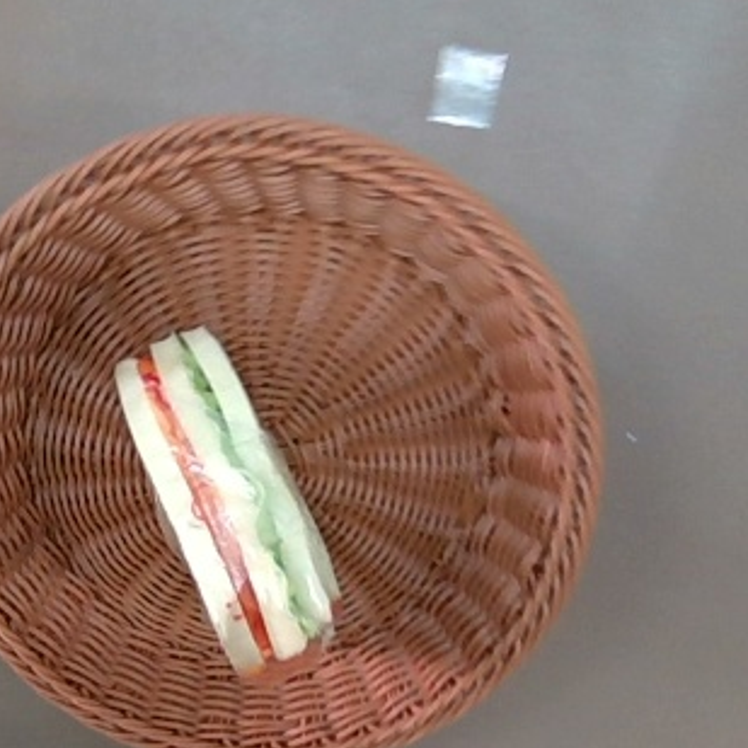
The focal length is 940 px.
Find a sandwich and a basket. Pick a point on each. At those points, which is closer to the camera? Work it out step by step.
Sandwich: at (228, 499), depth ≈ 37.1 cm
Basket: at (444, 303), depth ≈ 41.8 cm
Compare the depths: 37.1 < 41.8
Closer: sandwich
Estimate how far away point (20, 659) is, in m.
0.438
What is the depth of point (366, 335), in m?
0.419
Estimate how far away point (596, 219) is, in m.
0.414
